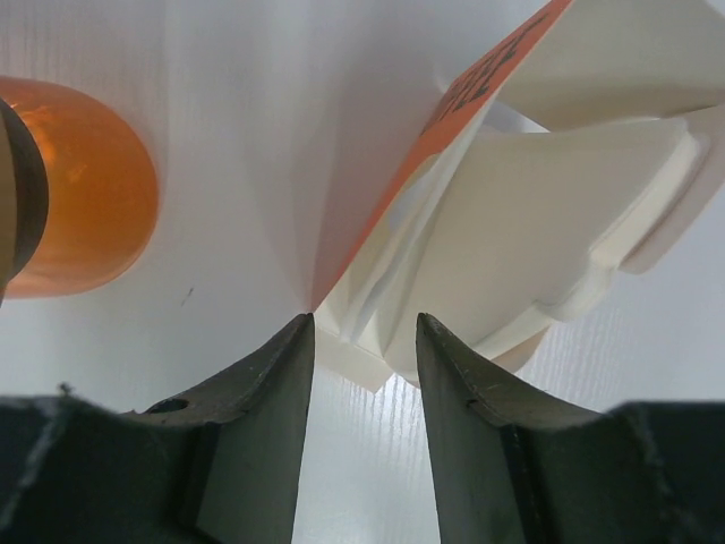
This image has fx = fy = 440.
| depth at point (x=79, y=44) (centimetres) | 19 |
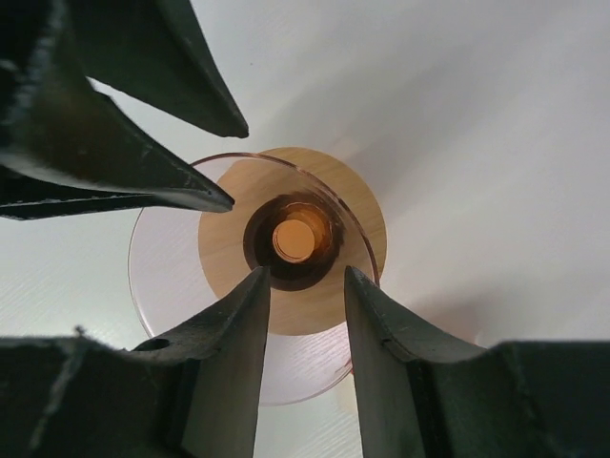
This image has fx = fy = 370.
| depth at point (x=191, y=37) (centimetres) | 11 |
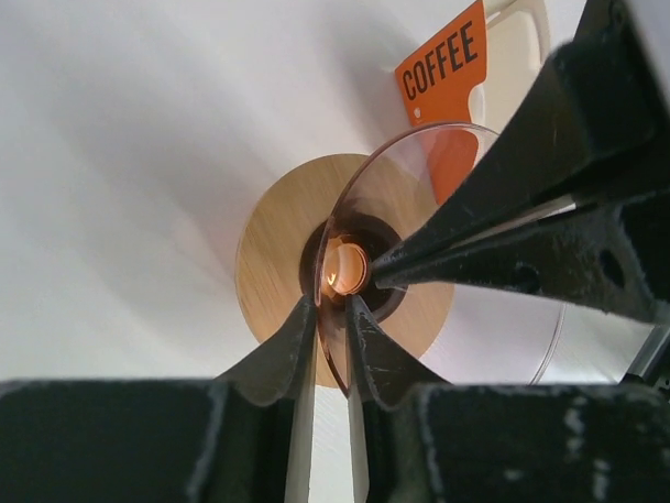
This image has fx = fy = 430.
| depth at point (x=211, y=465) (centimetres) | 4 |
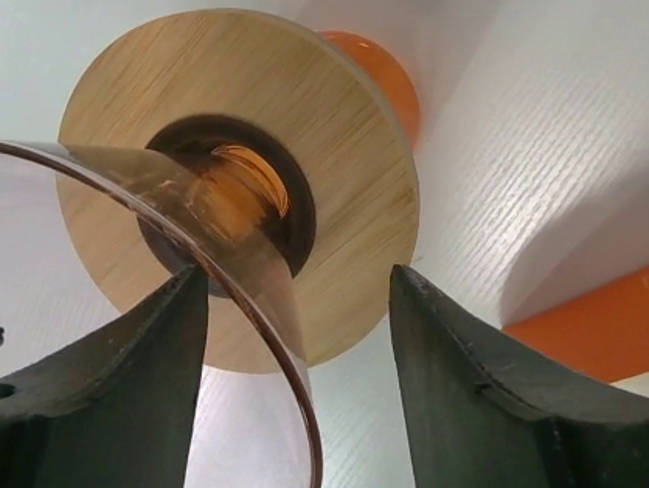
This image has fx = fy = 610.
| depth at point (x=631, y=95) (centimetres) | 27 |
